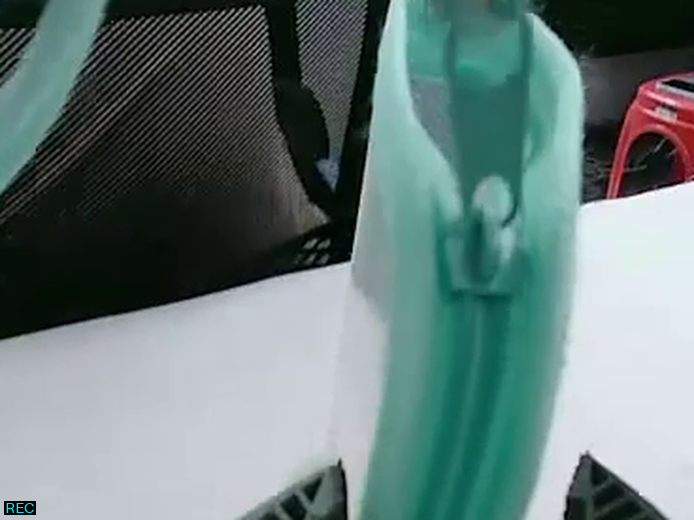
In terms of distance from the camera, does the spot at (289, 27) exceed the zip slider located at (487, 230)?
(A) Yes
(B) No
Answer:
(A) Yes
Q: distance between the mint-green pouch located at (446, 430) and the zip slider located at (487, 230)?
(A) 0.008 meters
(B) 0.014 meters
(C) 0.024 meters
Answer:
(C) 0.024 meters
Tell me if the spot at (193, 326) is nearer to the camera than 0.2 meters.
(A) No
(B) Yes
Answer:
(A) No
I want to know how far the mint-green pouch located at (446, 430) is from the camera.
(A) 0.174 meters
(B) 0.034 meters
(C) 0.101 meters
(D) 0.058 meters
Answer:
(C) 0.101 meters
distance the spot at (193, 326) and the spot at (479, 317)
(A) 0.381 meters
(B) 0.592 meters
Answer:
(A) 0.381 meters
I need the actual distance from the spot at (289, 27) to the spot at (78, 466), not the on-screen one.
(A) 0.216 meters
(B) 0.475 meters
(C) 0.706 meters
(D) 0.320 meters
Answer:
(D) 0.320 meters
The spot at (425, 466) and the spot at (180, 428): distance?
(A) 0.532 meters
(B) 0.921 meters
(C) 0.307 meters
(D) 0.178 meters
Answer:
(C) 0.307 meters
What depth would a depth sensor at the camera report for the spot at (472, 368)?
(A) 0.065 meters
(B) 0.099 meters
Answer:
(B) 0.099 meters
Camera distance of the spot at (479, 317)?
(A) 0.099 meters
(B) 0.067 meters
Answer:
(A) 0.099 meters
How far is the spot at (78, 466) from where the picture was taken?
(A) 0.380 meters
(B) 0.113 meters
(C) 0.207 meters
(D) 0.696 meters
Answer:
(A) 0.380 meters
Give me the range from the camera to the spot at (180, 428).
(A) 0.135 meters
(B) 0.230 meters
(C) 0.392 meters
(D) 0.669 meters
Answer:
(C) 0.392 meters
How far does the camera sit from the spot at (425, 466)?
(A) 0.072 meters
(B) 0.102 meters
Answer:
(B) 0.102 meters
